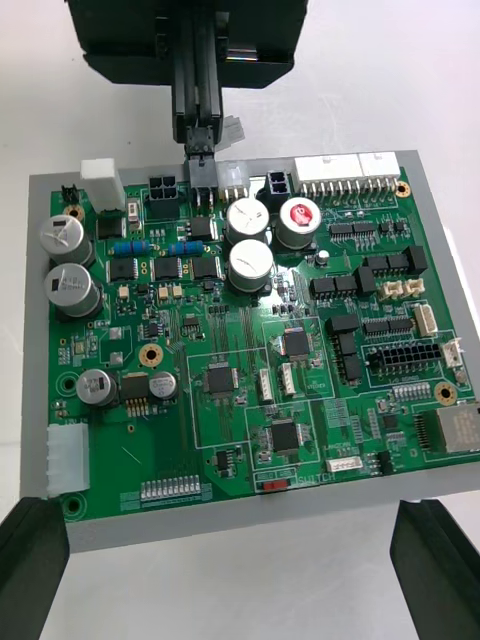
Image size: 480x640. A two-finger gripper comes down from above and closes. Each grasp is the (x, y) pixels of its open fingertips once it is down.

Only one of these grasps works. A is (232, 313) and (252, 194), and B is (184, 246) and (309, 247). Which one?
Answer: A

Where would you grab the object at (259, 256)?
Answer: [[235, 197], [261, 310]]

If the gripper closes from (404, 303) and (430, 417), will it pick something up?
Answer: No

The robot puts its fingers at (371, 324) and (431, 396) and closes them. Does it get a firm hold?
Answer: No

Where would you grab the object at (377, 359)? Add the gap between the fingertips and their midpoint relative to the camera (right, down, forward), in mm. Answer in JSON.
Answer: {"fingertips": [[392, 332], [412, 385]], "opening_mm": 23, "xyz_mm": [70, 16, 163]}

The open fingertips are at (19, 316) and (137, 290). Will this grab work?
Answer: Yes

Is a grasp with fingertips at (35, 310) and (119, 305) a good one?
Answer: Yes

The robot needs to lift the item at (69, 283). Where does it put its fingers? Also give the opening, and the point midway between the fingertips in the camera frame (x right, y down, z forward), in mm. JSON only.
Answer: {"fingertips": [[15, 314], [136, 276]], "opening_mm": 50, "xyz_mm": [-64, -11, 160]}

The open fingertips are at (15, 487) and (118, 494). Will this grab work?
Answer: Yes

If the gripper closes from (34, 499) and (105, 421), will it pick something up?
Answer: No

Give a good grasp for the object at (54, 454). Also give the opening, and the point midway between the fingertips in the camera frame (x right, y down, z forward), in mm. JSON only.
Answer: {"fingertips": [[21, 460], [120, 458]], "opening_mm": 35, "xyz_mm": [-60, 51, 142]}

